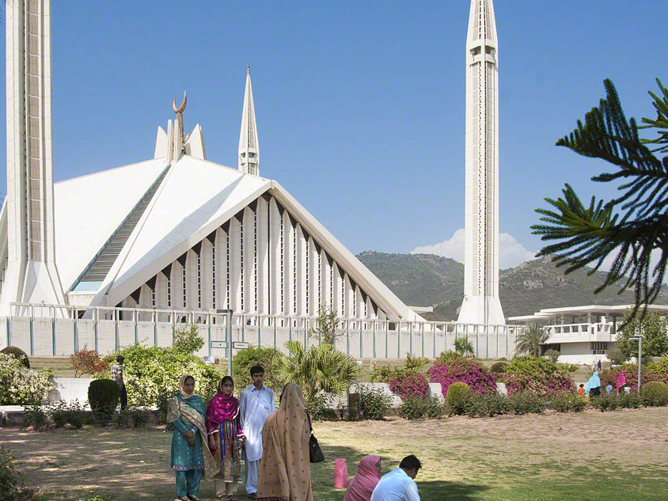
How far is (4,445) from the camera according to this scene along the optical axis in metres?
9.44

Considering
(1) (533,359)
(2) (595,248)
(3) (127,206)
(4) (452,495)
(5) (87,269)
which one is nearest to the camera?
(2) (595,248)

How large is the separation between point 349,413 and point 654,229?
1189 cm

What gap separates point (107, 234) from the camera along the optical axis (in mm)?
33871

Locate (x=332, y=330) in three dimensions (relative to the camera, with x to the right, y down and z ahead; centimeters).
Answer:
(-6, 198, 2118)

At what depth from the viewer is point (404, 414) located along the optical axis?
47.6 ft

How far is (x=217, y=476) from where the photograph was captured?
22.0ft

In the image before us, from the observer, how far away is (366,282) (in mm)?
36936

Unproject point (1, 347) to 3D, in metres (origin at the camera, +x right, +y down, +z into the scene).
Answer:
(-8.55, 2.49, 21.64)

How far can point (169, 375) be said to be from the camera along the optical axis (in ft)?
45.7

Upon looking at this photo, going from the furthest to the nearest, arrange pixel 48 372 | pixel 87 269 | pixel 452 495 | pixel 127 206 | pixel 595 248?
pixel 127 206 → pixel 87 269 → pixel 48 372 → pixel 452 495 → pixel 595 248

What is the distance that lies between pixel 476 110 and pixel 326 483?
103ft

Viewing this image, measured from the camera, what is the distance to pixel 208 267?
32350 mm

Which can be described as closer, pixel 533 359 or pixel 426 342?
pixel 533 359

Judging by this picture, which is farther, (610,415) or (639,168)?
(610,415)

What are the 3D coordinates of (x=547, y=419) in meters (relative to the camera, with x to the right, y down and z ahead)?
(3.69, 2.92, 15.04)

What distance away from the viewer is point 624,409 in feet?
57.4

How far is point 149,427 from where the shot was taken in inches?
465

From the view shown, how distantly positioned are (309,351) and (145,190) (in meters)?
25.6

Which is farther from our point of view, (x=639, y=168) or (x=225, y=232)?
(x=225, y=232)

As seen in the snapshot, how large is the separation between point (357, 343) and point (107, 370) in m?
16.8

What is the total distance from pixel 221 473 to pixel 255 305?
89.2 ft

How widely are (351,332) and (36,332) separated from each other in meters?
12.9
